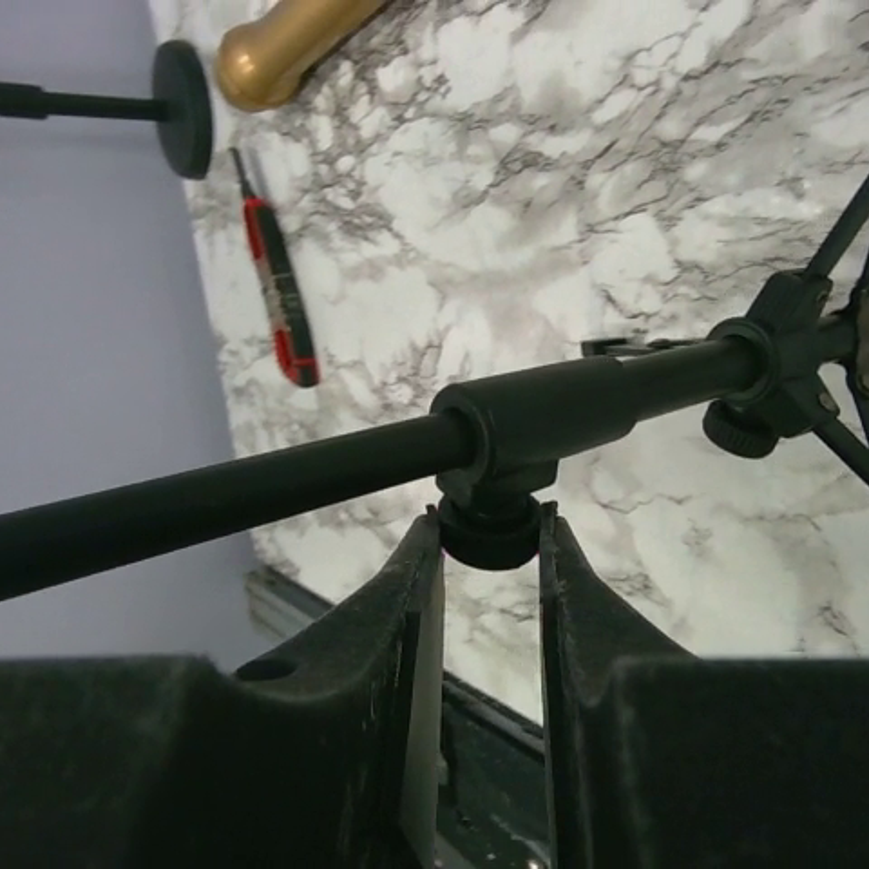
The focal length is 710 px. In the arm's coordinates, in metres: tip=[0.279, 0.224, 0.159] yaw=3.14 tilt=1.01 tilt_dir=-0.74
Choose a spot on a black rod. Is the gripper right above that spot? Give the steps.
Black rod: pixel (40, 547)
Where the gripper would land: (719, 458)
Error right in the image ~ 0.007 m (as if seen from straight overhead; perspective puts the point's pixel left of the landing spot)
Error up in the image ~ 0.021 m (as if seen from straight overhead; perspective puts the point's pixel below the landing spot)
Image right, in the arm's axes = (cos(yaw), sin(yaw)) = (cos(3.14), sin(3.14)) = (-1.000, 0.002)
Image up, in the arm's axes = (-sin(yaw), cos(yaw)) = (-0.002, -1.000)
Move = error right * image right + error up * image up = 0.007 * (-1.000, 0.002) + 0.021 * (-0.002, -1.000) = (-0.007, -0.021) m
New position = tip + move = (0.279, 0.224) + (-0.007, -0.021) = (0.272, 0.203) m
Distance to move = sqrt((-0.007)**2 + (-0.021)**2) = 0.022 m
Lined up (within 0.02 m)? 0.022 >= 0.02, so no
